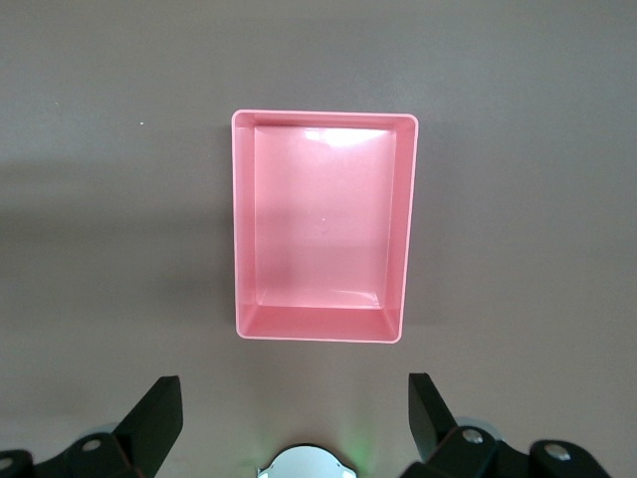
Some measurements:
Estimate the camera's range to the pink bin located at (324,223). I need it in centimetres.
~62.7 centimetres
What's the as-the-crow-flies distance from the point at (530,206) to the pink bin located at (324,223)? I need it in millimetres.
~331 millimetres
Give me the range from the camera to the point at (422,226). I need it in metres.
~0.624 metres
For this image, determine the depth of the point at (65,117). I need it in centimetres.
~59.6 centimetres
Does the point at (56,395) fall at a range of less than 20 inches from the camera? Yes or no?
no
